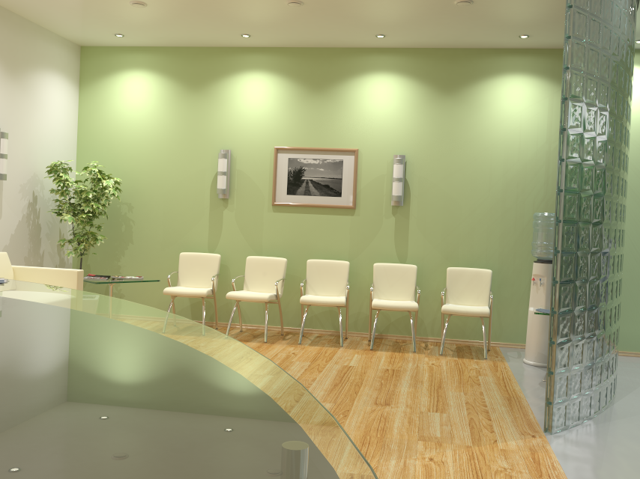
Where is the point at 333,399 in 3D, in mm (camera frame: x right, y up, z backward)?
(104, -1196, -4982)

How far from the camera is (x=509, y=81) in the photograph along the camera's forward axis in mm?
7374

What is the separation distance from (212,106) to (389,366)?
3823 millimetres

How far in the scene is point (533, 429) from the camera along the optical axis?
4.43m

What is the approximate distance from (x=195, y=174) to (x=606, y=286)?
4938 mm

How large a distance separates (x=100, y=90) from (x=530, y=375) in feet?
19.5

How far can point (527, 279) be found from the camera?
739 centimetres

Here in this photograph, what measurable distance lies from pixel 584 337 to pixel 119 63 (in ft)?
20.6

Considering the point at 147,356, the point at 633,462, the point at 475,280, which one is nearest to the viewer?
the point at 147,356

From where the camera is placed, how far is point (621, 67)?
16.0ft

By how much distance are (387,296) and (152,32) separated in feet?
13.0

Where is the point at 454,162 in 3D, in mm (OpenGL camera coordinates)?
(1525, 871, -7496)

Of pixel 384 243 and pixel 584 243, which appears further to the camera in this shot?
pixel 384 243

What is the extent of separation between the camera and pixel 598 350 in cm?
479

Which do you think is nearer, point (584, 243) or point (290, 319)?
point (584, 243)

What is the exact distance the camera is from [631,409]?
5035 millimetres

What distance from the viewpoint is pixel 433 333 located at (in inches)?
298

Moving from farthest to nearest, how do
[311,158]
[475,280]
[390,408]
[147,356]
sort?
1. [311,158]
2. [475,280]
3. [390,408]
4. [147,356]

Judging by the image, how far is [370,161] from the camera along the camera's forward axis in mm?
7659

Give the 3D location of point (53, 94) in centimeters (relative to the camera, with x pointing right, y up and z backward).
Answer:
(-308, 168, -773)

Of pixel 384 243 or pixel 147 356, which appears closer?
pixel 147 356

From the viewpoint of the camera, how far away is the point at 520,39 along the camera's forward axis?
22.9 feet

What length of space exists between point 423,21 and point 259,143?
2419mm
